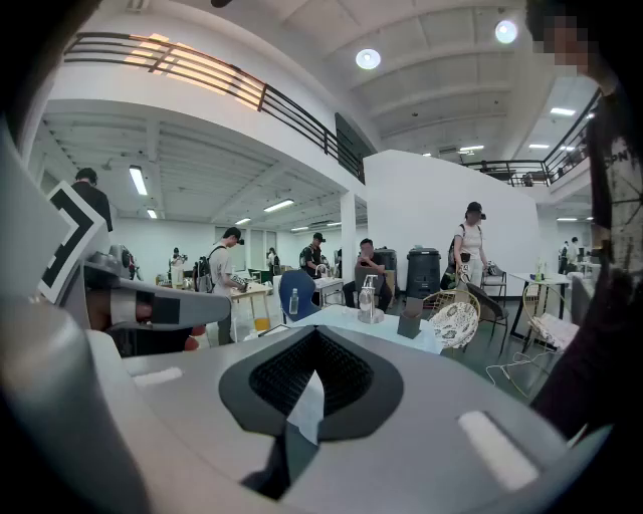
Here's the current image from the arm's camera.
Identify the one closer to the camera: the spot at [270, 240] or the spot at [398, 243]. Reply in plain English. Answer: Comparing the spot at [270, 240] and the spot at [398, 243], the smaller distance from the camera belongs to the spot at [398, 243].
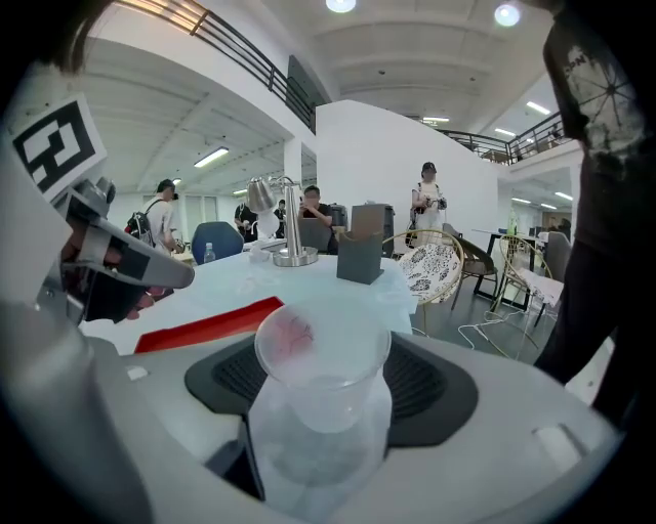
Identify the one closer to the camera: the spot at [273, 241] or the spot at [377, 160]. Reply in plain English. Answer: Comparing the spot at [273, 241] and the spot at [377, 160], the smaller distance from the camera belongs to the spot at [273, 241].
